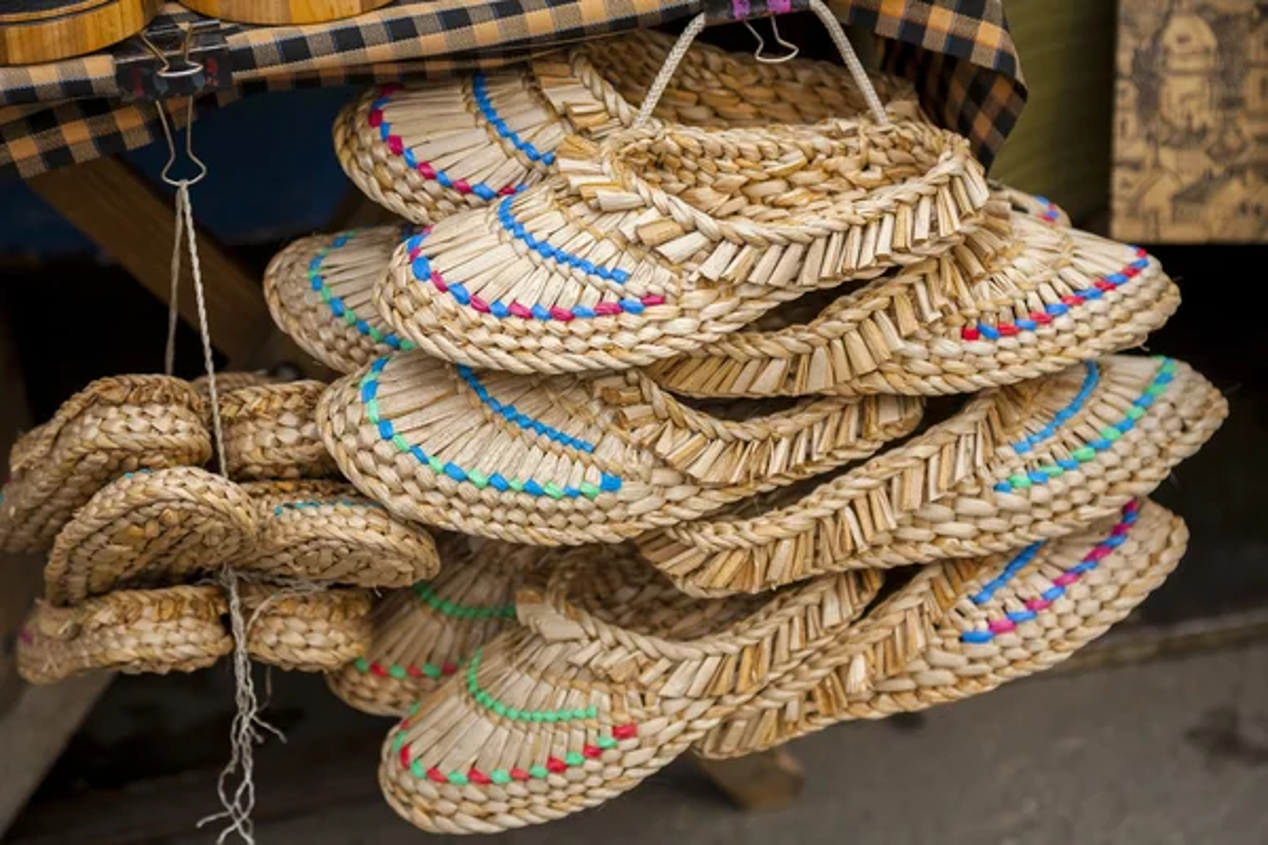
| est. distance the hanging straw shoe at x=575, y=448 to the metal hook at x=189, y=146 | 0.21m. |
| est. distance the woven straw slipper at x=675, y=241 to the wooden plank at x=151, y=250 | 0.34m. |
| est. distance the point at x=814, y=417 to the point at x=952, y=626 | 0.13m. |
